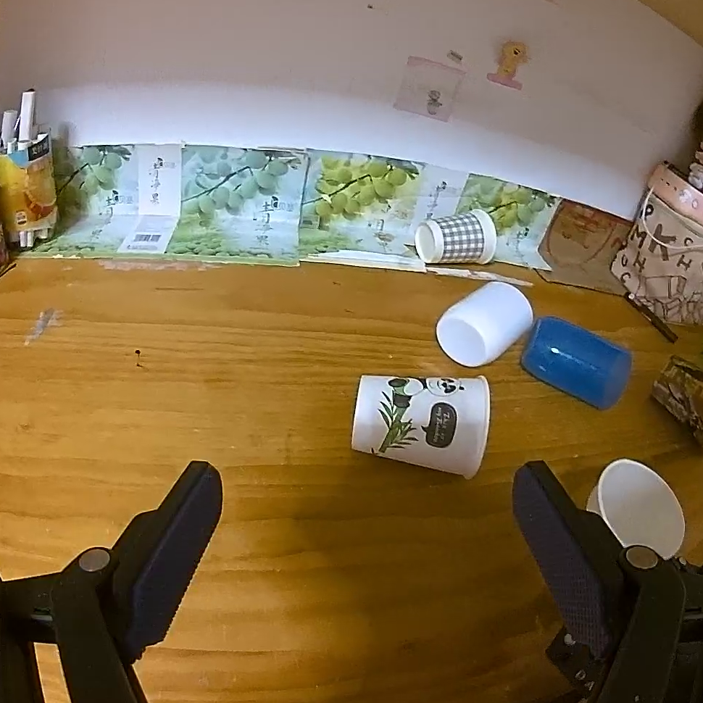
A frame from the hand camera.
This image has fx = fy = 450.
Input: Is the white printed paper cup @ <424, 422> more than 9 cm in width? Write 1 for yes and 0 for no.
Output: 0
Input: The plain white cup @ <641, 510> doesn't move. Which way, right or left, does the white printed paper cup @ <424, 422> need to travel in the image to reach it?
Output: Right
